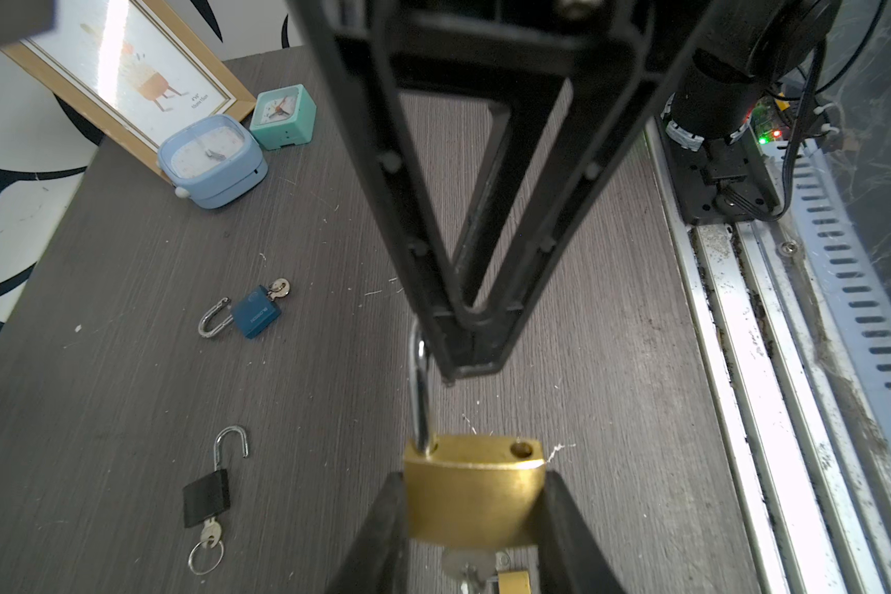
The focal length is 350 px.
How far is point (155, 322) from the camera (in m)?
0.356
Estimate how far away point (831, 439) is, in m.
0.226
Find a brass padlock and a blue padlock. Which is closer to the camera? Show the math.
Brass padlock: pixel (473, 480), depth ~ 8.5 cm
Blue padlock: pixel (256, 312), depth ~ 32.4 cm
Comparison: 8.5 < 32.4
Closer: brass padlock
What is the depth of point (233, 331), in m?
0.336
